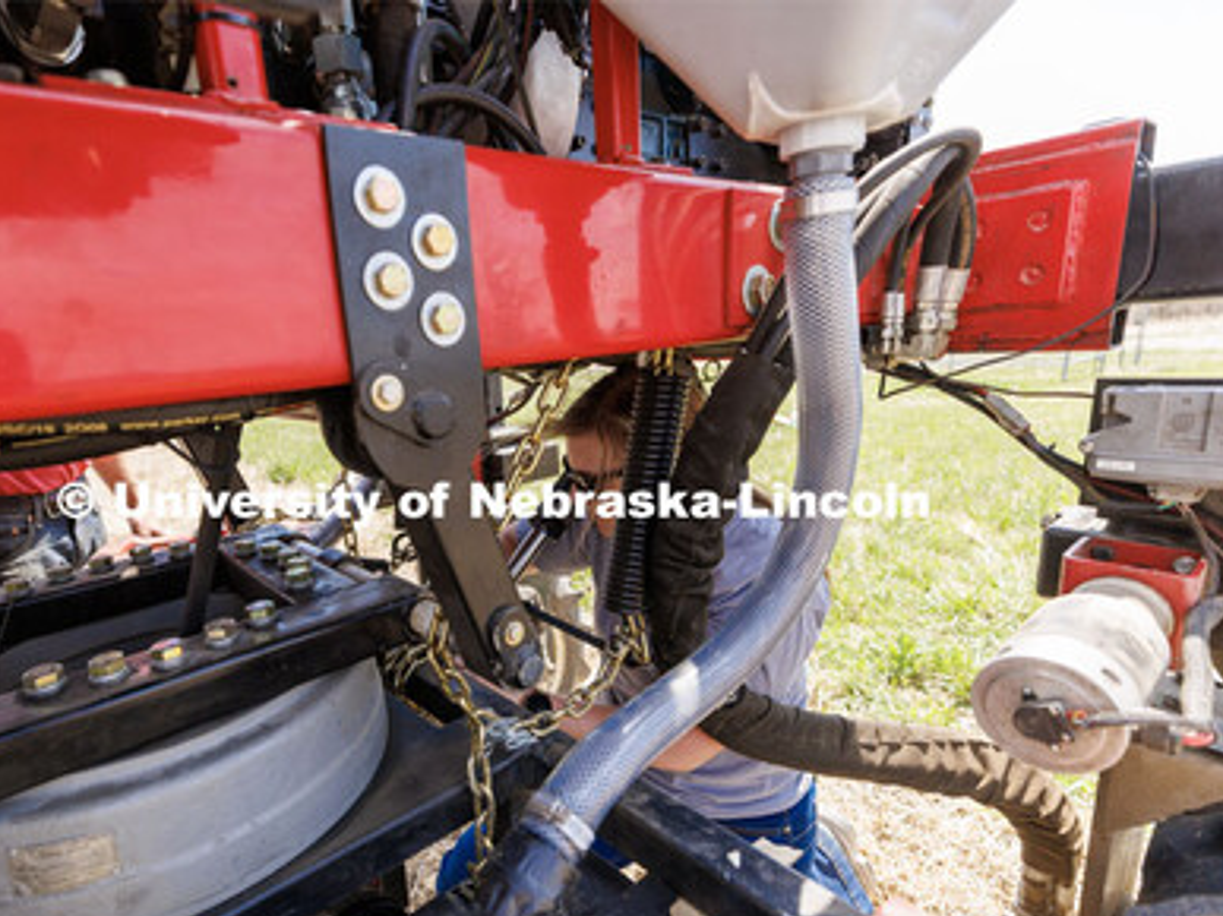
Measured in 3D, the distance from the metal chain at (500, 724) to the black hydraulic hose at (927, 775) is sixty-seven centimetres.
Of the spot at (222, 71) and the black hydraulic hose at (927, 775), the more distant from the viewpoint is the black hydraulic hose at (927, 775).
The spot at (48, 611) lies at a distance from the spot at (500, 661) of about forty-eight centimetres.
